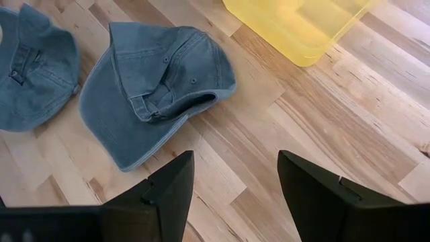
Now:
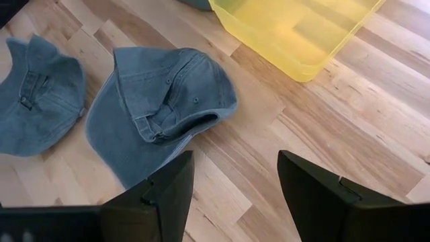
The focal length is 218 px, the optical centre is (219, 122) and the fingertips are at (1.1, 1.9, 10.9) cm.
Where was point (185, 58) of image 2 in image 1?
[184, 36]
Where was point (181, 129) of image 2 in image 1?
[178, 109]
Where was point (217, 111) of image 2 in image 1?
[215, 92]
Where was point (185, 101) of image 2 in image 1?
[182, 81]
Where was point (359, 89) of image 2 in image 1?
[360, 76]
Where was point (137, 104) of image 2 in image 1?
[133, 83]
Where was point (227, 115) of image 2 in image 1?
[225, 97]
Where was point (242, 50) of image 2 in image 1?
[243, 30]
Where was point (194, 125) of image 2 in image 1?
[191, 105]
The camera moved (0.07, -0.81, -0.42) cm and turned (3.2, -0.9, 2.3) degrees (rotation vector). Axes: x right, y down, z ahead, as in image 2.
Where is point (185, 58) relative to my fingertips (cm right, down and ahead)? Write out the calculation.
Same point in image 1: (184, 36)
Lens distortion: small
With the camera's turn undone = (184, 36) rotated by (-3.2, 0.9, -2.3) degrees = (185, 51)
Parallax in y = 51 − 58 = -7 px, too small to triangulate
Depth ≈ 32.4 cm
Right of the camera = (x − centre x) × depth ÷ focal length = (185 − 219) × 32.4 ÷ 218 = -5.1 cm
Down from the camera = (y − centre y) × depth ÷ focal length = (58 − 122) × 32.4 ÷ 218 = -9.5 cm
From the fingertips = (right, down, depth) − fingertips = (-5.1, -9.5, 32.4) − (1.1, 1.9, 10.9) = (-6.2, -11.4, 21.5) cm
Between the fingers? no
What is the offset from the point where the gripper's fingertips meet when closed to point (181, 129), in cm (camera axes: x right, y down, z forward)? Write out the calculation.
Same point in image 1: (178, 109)
Lens distortion: small
With the camera's turn undone = (178, 109) rotated by (-3.2, 0.9, -2.3) degrees = (181, 123)
Parallax in y = 123 − 129 = -6 px, too small to triangulate
Depth ≈ 28.3 cm
Right of the camera = (x − centre x) × depth ÷ focal length = (181 − 219) × 28.3 ÷ 218 = -4.9 cm
Down from the camera = (y − centre y) × depth ÷ focal length = (129 − 122) × 28.3 ÷ 218 = 0.9 cm
From the fingertips = (right, down, depth) − fingertips = (-4.9, 0.9, 28.3) − (1.1, 1.9, 10.9) = (-6.0, -1.0, 17.4) cm
Between the fingers? no
